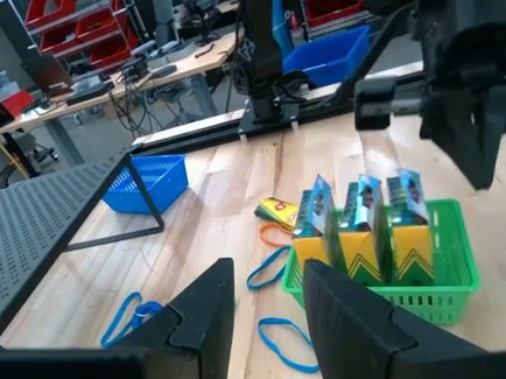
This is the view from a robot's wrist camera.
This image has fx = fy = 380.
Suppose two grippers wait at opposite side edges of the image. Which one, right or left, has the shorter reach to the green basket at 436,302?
Right
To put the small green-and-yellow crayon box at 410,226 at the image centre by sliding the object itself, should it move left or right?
Left
